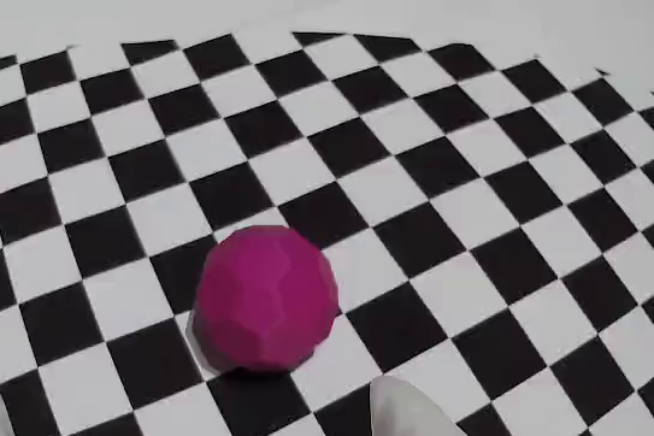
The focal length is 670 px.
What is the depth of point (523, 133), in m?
0.208
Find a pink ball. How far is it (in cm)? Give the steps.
Pixel: (266, 295)
Opposite edges: (267, 225), (267, 369)
Size in pixels = 369 − 225 = 144 px
True size ≈ 3.3 cm
Depth = focal length × true size / size in pixels = 670 × 3.3 / 144 = 15.4 cm
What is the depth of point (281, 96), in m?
0.214
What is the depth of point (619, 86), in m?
0.224
